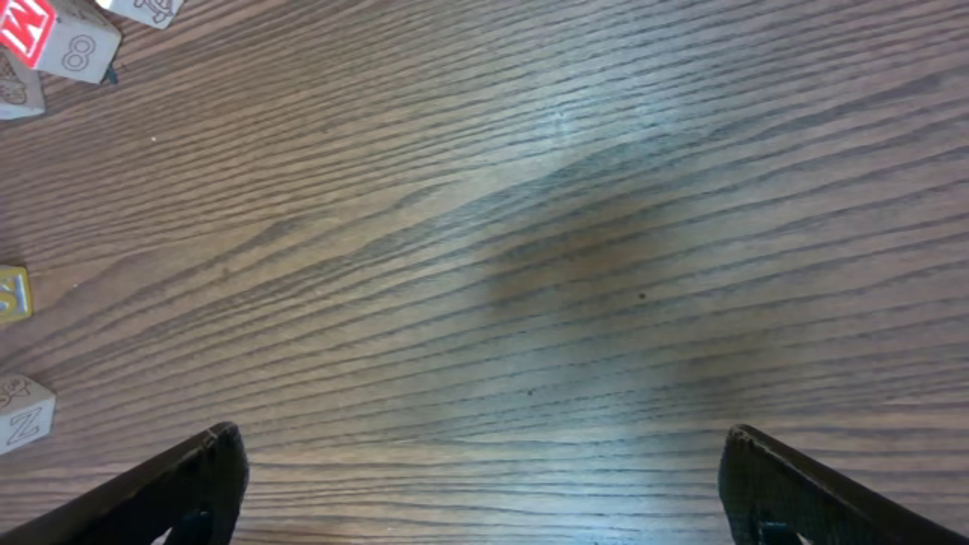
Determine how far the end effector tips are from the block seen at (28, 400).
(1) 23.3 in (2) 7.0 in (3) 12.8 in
(3) 12.8 in
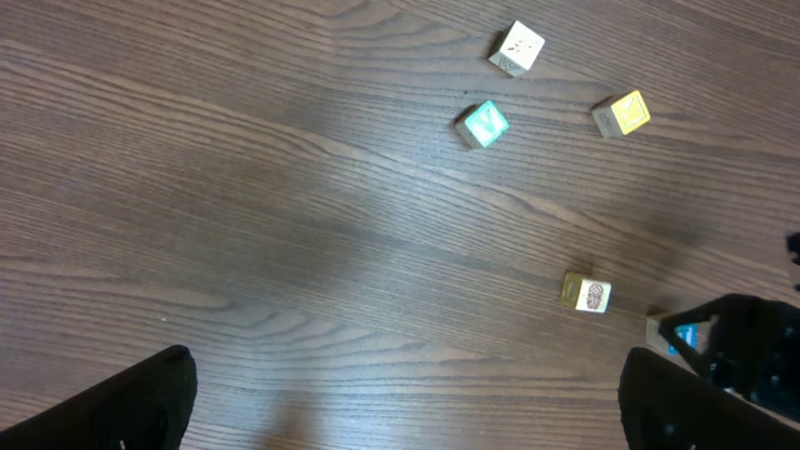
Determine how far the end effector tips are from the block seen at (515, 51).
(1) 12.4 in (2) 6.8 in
(1) 12.4 in
